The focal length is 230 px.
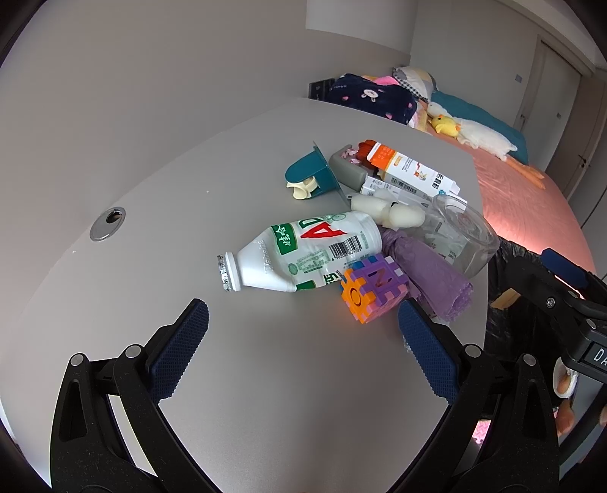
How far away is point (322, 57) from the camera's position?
1.852ft

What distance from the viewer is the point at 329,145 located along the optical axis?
1.248 feet

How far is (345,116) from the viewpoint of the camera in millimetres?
495

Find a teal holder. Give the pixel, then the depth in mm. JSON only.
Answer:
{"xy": [309, 173], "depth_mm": 248}

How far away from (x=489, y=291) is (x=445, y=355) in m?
0.606

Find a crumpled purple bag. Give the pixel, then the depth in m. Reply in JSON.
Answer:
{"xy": [429, 273], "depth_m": 0.157}

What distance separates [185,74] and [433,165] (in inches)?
18.04

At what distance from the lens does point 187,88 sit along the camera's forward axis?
0.943 feet

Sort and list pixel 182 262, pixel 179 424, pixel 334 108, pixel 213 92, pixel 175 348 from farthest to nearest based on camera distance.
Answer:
pixel 334 108
pixel 213 92
pixel 182 262
pixel 179 424
pixel 175 348

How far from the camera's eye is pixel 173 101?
27.8 centimetres

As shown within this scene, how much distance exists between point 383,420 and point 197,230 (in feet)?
0.836

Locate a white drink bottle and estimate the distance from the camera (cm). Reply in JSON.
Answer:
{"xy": [304, 258], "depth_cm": 19.0}

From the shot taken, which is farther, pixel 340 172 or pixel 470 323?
pixel 340 172

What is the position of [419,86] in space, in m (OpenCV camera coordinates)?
(0.924, -1.252, 1.423)

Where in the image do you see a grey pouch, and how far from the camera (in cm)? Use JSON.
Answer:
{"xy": [347, 171], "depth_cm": 28.6}

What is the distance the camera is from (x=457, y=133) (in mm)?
1224

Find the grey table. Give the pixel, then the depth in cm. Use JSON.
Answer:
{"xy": [159, 212], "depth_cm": 25.4}

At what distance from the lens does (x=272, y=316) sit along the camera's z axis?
0.184 m

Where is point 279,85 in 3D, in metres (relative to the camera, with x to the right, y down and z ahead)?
(-0.063, -0.386, 0.486)

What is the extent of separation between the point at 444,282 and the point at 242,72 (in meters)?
0.484

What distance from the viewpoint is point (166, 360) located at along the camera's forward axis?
64 mm

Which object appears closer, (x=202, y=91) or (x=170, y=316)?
(x=170, y=316)
